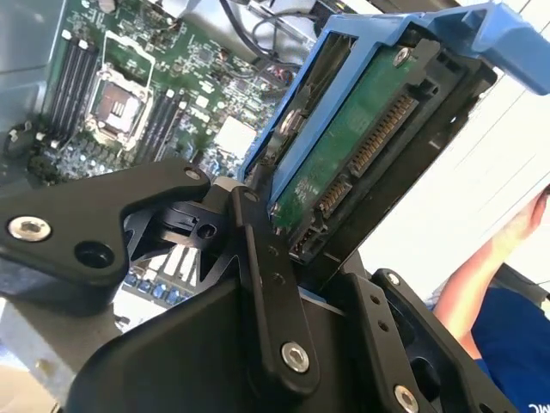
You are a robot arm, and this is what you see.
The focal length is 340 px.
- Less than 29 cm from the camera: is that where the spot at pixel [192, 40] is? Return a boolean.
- False
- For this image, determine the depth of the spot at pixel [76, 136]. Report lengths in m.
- Depth: 0.492 m.
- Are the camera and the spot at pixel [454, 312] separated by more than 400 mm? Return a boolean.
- True
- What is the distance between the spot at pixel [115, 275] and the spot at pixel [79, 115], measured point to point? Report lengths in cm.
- approx 49.8 cm
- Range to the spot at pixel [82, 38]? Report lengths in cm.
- That's 42.9 cm.
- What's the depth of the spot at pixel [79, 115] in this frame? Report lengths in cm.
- It's 47.7 cm away.
